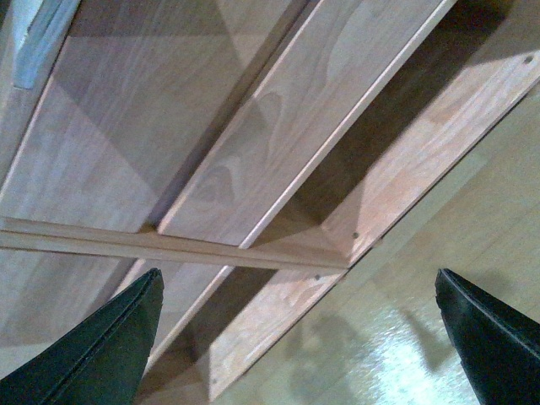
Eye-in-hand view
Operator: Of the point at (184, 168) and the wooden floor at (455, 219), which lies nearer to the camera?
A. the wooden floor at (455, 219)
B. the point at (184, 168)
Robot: B. the point at (184, 168)
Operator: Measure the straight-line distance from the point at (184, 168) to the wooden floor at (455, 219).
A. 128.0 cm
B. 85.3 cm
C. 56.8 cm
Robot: C. 56.8 cm
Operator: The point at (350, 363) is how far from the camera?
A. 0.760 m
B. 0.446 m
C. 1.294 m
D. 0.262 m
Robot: A. 0.760 m
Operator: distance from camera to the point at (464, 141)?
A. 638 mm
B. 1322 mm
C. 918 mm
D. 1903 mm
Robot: A. 638 mm
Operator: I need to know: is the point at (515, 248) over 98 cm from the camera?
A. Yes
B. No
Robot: B. No
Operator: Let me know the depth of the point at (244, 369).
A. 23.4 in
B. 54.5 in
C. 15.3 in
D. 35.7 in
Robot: D. 35.7 in
